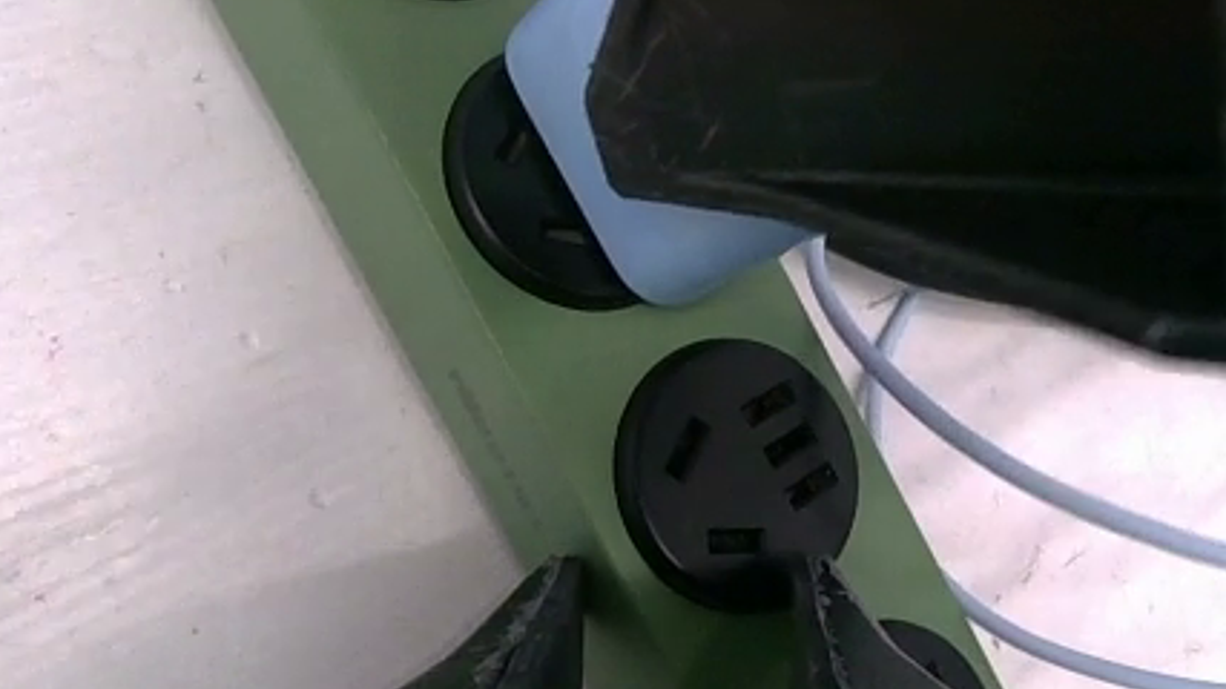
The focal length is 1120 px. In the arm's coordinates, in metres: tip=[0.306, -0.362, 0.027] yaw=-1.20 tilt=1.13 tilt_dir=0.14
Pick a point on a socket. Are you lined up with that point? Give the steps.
Socket: at (389, 127)
Going straight down, the gripper lands at: (689, 578)
Gap right in the image: about -0.044 m
Gap up in the image: about 0.052 m
Image right, in the arm's axes = (cos(yaw), sin(yaw)) = (cos(-1.20), sin(-1.20)) = (0.362, -0.932)
Image up, in the arm's axes = (-sin(yaw), cos(yaw)) = (0.932, 0.362)
Move = gap right * image right + gap up * image up = -0.044 * (0.362, -0.932) + 0.052 * (0.932, 0.362) = (0.033, 0.060) m
Goal = tip + move = (0.306, -0.362) + (0.033, 0.060) = (0.339, -0.302) m
Distance to move = sqrt(0.033^2 + 0.060^2) = 0.068 m
Lined up (within 0.02 m)? 0.068 >= 0.02, so no
